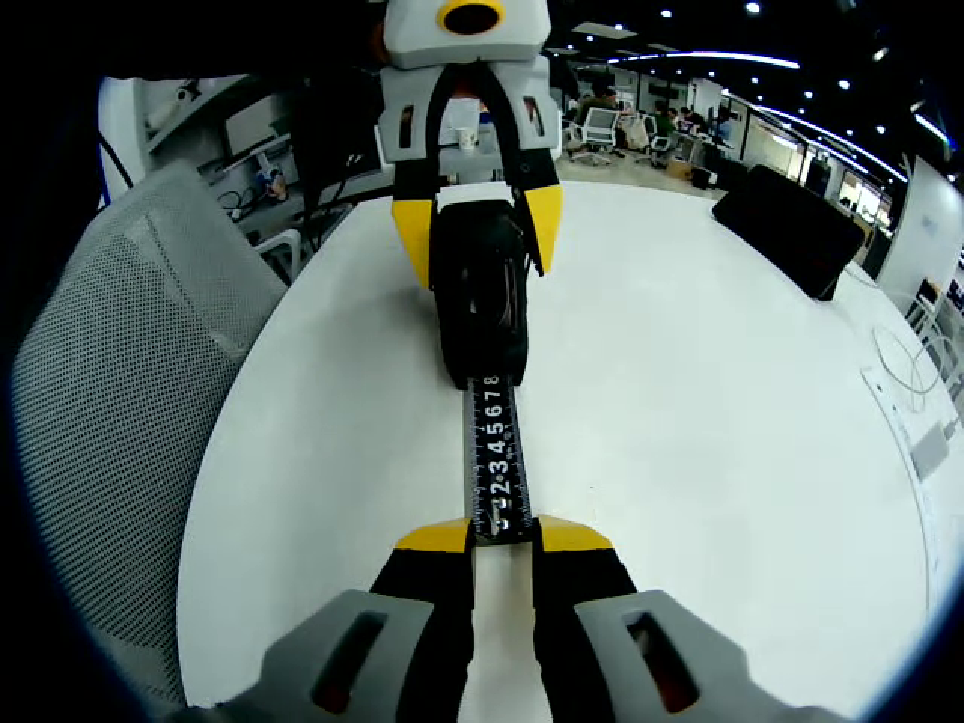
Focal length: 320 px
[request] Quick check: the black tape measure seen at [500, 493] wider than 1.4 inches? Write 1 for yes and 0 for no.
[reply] 0
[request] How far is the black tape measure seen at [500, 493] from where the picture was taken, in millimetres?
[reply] 128 millimetres
